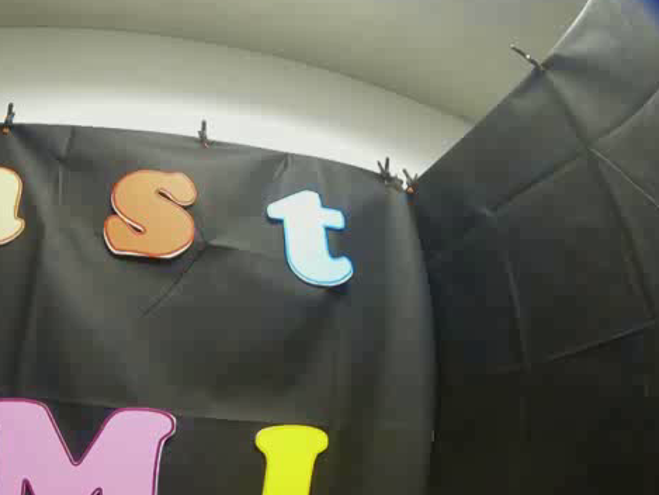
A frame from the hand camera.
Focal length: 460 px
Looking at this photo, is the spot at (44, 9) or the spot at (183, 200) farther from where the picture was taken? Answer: The spot at (44, 9)
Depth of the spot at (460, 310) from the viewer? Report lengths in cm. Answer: About 109.1 cm
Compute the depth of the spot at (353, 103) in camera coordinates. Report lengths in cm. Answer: About 248.6 cm
